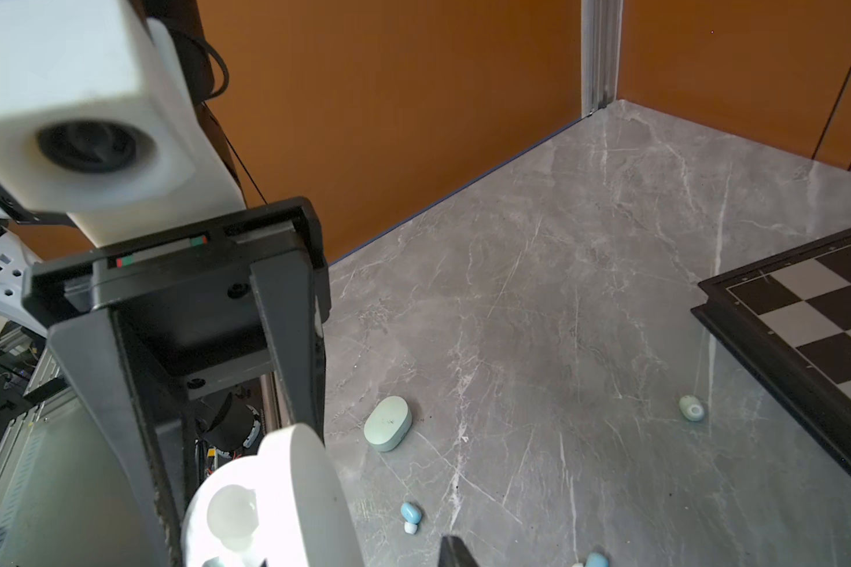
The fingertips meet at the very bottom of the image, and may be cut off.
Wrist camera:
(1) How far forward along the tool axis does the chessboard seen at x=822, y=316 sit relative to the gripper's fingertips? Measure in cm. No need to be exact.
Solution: 22
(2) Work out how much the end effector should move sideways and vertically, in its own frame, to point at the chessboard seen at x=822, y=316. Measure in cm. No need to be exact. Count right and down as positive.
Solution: [38, 5]
